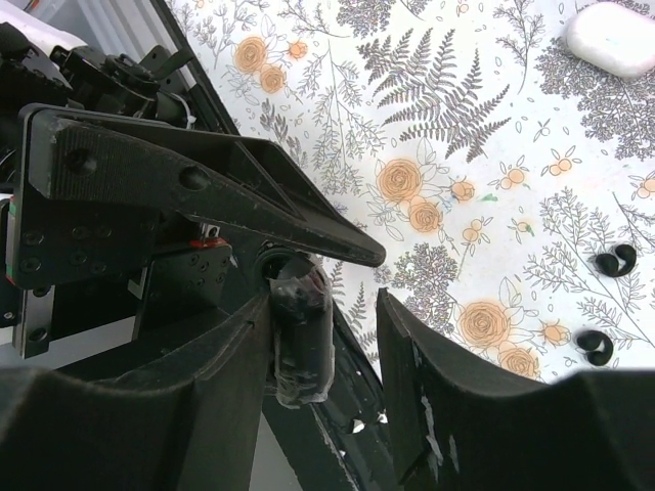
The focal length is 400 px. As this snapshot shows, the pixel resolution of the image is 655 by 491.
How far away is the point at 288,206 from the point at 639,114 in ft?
0.997

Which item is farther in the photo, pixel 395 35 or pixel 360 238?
pixel 395 35

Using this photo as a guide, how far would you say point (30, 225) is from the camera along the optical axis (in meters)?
0.125

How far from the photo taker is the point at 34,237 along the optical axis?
0.418 ft

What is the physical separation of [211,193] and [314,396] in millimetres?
84

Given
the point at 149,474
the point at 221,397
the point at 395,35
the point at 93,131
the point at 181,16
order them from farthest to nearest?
the point at 181,16 → the point at 395,35 → the point at 93,131 → the point at 221,397 → the point at 149,474

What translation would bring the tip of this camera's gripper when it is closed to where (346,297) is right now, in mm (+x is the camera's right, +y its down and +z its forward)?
(19, 26, 240)

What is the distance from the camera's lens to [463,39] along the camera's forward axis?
35.1 centimetres

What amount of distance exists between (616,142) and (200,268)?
0.322 metres

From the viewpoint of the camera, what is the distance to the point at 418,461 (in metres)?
0.081

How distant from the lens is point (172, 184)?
0.133 meters

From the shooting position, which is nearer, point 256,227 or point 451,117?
point 256,227

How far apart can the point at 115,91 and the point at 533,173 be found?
353mm

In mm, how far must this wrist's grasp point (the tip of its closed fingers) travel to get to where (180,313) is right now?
91

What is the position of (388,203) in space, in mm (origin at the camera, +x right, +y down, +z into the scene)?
(56, -44, 374)

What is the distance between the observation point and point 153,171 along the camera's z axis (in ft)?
0.419

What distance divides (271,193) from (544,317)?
10.62 inches

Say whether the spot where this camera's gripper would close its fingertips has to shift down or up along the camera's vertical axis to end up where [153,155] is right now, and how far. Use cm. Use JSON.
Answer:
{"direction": "up", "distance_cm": 4.9}

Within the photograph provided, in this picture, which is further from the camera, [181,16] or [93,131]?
[181,16]

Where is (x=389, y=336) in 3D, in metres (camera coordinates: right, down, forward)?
(0.018, 0.025, 0.117)

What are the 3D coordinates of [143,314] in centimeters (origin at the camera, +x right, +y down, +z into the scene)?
(-8.4, 2.9, 18.3)

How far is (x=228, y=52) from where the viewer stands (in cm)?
44.0

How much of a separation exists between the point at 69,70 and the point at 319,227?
0.289 m

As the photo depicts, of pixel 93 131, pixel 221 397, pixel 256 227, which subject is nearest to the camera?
pixel 221 397

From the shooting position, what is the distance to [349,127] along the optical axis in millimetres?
388

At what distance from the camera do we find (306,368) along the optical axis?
0.147m

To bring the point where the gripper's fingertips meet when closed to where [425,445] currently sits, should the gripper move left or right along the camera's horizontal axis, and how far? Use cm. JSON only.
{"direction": "right", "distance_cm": 2.0}
